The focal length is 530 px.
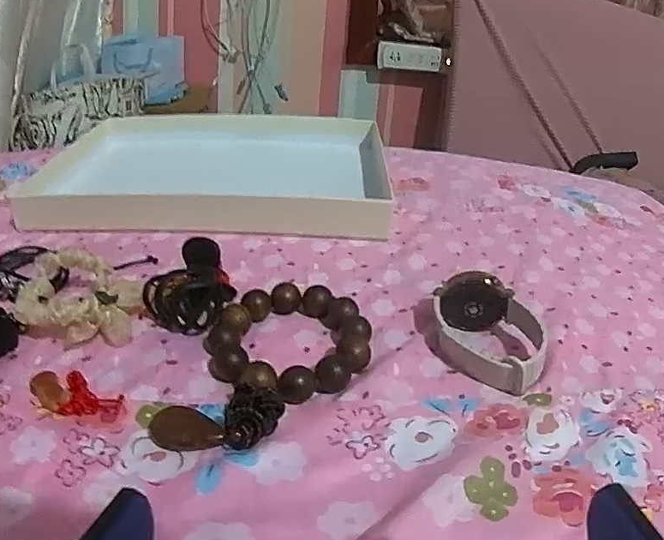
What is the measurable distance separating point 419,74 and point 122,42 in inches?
27.31

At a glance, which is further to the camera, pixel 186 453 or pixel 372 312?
pixel 372 312

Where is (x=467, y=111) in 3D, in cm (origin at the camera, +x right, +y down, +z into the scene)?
(28.5, -34.9, 108.2)

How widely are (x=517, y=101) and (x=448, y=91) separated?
0.15m

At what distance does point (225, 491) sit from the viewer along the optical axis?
0.668 ft

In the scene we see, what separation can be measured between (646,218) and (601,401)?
0.36 m

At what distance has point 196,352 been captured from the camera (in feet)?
0.94

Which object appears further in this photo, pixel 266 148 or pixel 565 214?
pixel 266 148

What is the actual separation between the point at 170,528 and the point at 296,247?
25.1 centimetres

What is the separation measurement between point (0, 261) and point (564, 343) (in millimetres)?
411

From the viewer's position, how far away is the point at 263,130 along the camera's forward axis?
606 millimetres

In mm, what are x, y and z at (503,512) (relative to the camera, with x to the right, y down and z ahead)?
(72, 101, 198)

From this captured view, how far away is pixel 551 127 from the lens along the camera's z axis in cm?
109.5

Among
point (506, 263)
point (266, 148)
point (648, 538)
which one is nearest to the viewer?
point (648, 538)

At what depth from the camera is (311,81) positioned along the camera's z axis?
1.19 metres

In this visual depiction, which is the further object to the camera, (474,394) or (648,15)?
(648,15)

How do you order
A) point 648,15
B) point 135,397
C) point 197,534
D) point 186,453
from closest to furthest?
point 197,534 < point 186,453 < point 135,397 < point 648,15

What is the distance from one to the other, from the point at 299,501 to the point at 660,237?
470 millimetres

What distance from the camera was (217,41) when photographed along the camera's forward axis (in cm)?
114.6

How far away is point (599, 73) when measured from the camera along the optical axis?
105.6cm

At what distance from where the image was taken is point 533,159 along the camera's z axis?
3.678 feet

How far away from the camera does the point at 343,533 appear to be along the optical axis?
0.19m

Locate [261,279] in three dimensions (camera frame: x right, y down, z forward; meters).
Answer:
(-0.048, 0.006, 0.359)
